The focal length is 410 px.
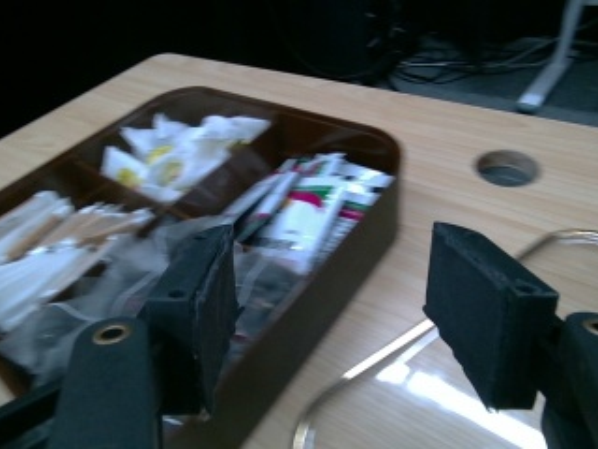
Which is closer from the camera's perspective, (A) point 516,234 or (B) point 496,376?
(B) point 496,376

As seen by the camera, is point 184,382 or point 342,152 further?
point 342,152

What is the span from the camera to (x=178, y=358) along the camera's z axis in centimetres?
7.1

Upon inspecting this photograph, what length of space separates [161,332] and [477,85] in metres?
1.909

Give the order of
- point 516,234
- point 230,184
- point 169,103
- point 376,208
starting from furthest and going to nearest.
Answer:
point 169,103 → point 230,184 → point 516,234 → point 376,208

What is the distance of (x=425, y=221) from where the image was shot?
30.3 centimetres

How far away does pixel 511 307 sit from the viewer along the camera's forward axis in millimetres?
69

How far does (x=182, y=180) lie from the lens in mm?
306

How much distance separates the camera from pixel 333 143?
0.317 metres

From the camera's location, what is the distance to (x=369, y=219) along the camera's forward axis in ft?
0.774

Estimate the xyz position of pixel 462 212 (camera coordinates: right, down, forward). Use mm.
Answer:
(123, -9, 305)

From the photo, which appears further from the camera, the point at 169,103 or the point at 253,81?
the point at 253,81

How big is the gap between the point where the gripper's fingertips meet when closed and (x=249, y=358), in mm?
93

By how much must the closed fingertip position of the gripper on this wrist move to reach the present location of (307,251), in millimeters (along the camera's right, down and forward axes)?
(-4, 9, 127)

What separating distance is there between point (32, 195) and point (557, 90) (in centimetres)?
179.9

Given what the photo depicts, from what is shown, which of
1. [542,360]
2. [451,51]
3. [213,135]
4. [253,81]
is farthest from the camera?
[451,51]

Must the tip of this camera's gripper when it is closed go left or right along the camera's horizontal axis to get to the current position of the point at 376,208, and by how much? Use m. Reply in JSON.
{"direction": "right", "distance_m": 0.037}

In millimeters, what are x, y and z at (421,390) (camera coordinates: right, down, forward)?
(66, 89, 217)

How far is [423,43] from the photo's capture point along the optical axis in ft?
6.725

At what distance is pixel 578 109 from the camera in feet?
4.764

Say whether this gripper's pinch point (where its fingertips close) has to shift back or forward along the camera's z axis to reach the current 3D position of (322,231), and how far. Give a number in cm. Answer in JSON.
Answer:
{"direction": "forward", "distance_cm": 13.1}

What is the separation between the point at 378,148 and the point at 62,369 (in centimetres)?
23.1

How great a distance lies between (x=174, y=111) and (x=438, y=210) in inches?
10.15

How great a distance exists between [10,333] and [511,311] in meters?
0.242

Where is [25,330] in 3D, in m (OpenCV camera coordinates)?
(-0.143, 0.055, 0.210)

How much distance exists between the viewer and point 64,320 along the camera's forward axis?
214 mm

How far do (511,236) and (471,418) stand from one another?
13.3 centimetres
